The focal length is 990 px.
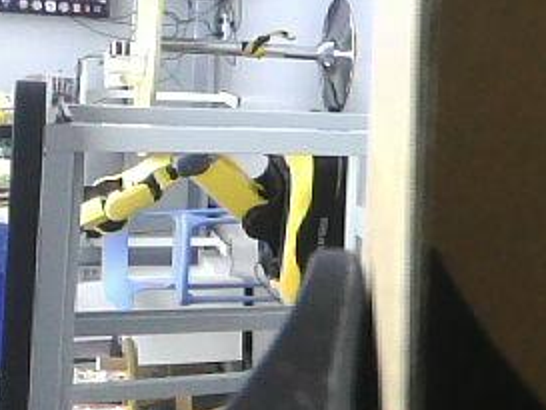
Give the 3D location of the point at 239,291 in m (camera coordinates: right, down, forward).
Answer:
(-0.137, 0.352, 4.255)

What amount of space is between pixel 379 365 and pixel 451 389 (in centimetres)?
2.1

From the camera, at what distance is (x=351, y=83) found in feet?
11.81

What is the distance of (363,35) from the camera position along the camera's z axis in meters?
3.45

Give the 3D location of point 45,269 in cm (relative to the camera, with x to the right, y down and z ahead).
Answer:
(-37.1, 10.0, 170.9)

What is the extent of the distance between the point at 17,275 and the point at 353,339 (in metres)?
1.65

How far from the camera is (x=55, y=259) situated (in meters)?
1.71

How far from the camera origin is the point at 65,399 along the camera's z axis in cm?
181.9

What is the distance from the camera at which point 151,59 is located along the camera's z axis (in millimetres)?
3539

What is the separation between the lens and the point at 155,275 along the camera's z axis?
4442 mm

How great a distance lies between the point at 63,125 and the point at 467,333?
161.8 centimetres

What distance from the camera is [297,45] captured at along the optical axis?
4123 millimetres

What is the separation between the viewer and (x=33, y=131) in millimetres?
1639

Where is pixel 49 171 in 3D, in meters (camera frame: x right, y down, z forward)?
(-0.365, -0.059, 1.680)

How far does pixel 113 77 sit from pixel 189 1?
1376 millimetres

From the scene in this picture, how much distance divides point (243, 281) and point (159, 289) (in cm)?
39.1

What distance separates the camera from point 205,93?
16.116 feet
